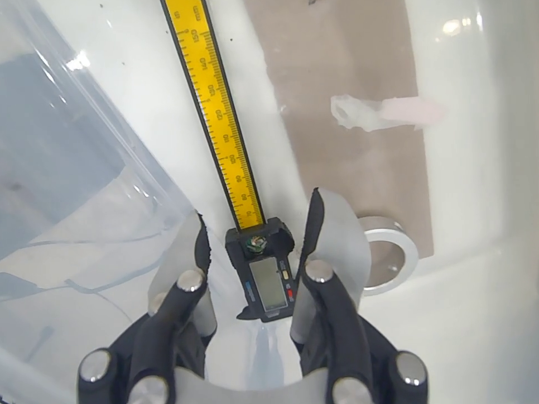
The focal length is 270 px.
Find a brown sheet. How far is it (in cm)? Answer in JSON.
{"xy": [325, 2], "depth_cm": 9.6}
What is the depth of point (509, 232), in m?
0.151
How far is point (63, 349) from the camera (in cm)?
23.3
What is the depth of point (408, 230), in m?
0.151
